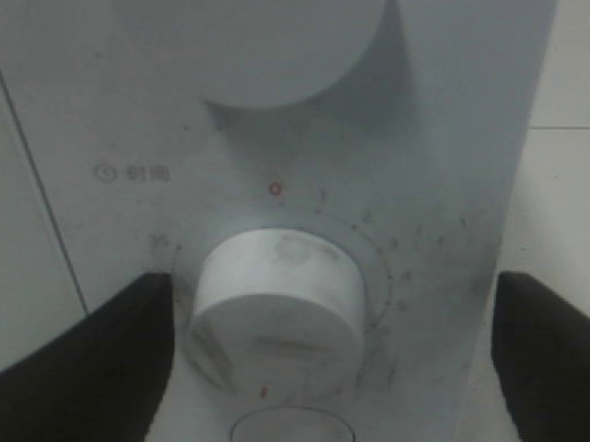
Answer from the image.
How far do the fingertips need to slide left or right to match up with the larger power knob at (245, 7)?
1.3 cm to the left.

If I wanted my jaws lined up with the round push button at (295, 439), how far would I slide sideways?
1.1 cm to the left.

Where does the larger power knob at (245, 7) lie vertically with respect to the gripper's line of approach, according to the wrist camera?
6.5 cm up.

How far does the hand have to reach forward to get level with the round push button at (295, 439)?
2.4 cm.

